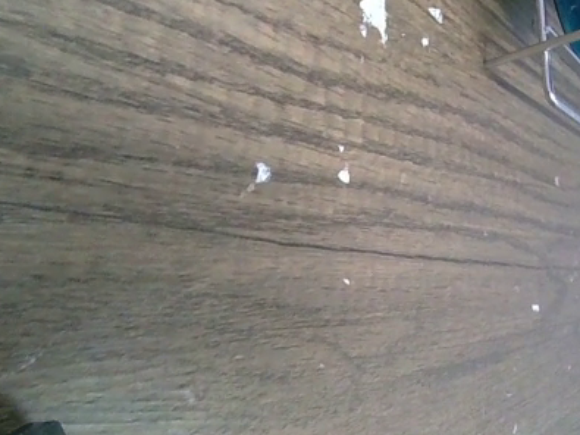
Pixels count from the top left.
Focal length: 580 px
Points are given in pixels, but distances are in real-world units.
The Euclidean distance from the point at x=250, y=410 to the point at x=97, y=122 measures 72 mm.
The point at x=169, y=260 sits 121 mm from the camera.
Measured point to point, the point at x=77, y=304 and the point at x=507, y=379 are 200 mm apart.
